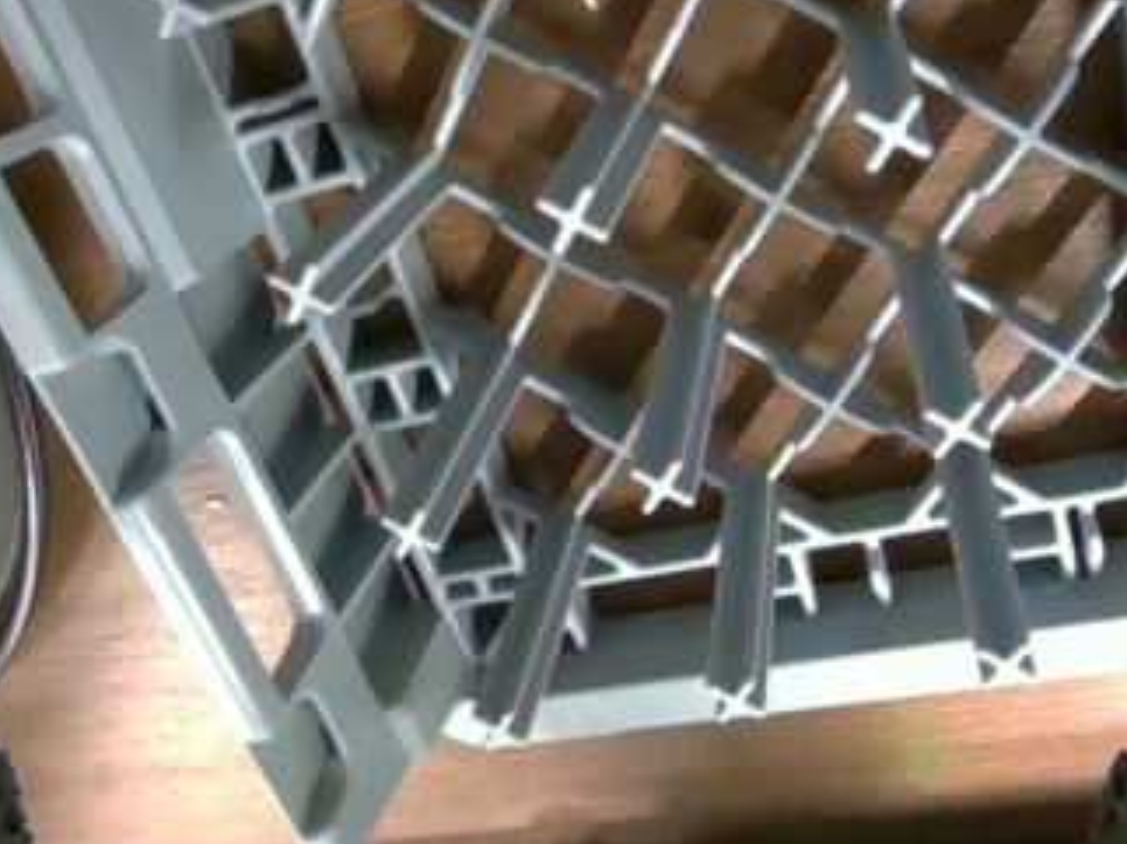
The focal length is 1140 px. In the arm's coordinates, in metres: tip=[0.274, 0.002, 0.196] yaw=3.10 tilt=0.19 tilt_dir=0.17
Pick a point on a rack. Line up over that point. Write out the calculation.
Rack: pixel (607, 285)
Spot straight below the gripper: (719, 161)
Offset right in the image ≈ -0.026 m
Offset up in the image ≈ -0.033 m
Image right, in the arm's axes = (cos(yaw), sin(yaw)) = (cos(3.10), sin(3.10)) = (-0.999, 0.042)
Image up, in the arm's axes = (-sin(yaw), cos(yaw)) = (-0.042, -0.999)
Move = offset right × image right + offset up × image up = -0.026 × (-0.999, 0.042) + (-0.033) × (-0.042, -0.999) = (0.027, 0.032) m
Goal = tip + move = (0.274, 0.002) + (0.027, 0.032) = (0.301, 0.034) m
Length of the move = √(0.027² + 0.032²) = 0.042 m
Lined up before the move (within 0.02 m)? 0.042 ≥ 0.02, so no
